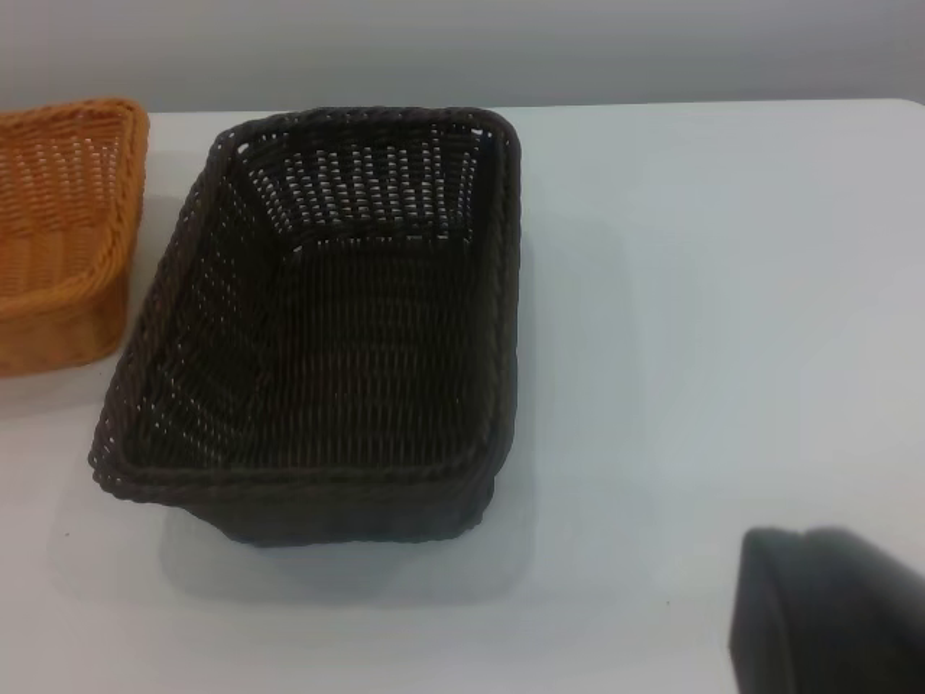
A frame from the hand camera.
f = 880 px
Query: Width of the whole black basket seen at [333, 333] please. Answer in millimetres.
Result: 189
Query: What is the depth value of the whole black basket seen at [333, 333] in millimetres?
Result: 547
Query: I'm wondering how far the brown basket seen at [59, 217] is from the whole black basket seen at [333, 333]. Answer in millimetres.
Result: 223
